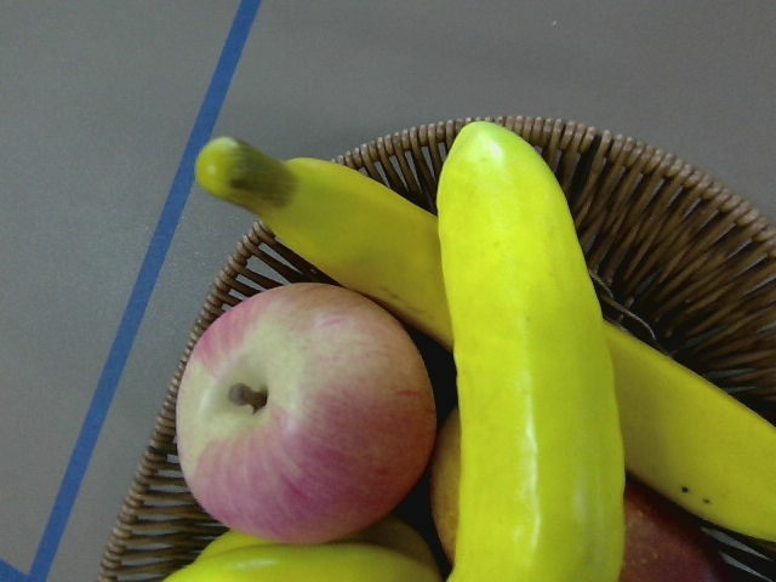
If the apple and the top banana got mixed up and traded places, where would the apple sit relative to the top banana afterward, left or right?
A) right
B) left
A
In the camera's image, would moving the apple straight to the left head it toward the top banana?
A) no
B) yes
A
